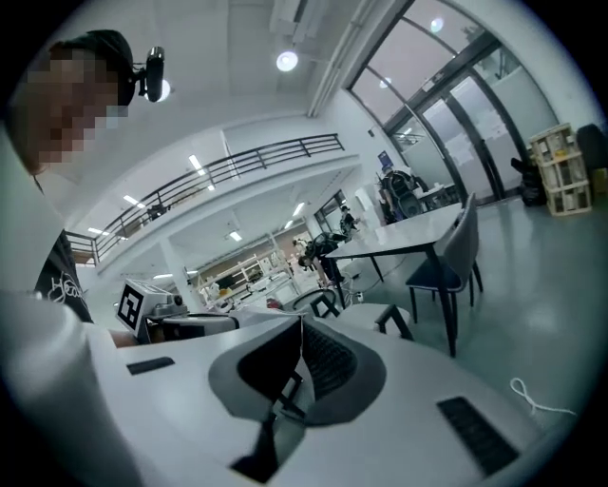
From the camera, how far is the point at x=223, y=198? ~2.67 m
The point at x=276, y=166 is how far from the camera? ~2.98 m
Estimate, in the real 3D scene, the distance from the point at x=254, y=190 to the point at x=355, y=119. ~3.37 m
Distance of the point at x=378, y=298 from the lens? ~1.51 m
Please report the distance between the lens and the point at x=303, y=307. ~2.30 m
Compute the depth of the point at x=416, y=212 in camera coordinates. ~2.05 m
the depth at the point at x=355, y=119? ~3.03 m
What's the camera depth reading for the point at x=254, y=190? ~2.86 m
